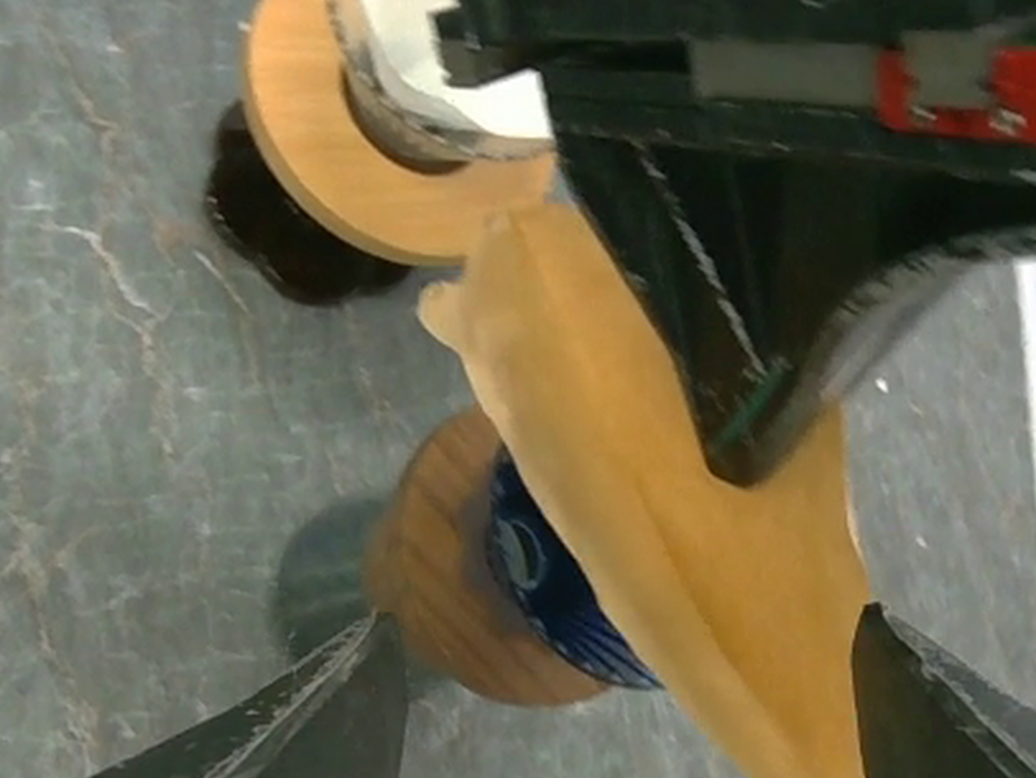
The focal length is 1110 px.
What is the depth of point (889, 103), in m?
0.109
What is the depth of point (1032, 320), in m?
0.784
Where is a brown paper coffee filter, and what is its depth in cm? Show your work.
Pixel: (723, 567)
Endpoints: (606, 608), (846, 457)
Size in pixels = sqrt((846 - 606)^2 + (608 - 457)^2) = 284 px
Actual size ≈ 5.0 cm
Distance = focal length * actual size / size in pixels = 1110 * 5.0 / 284 = 19.5 cm
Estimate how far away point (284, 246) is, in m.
0.464
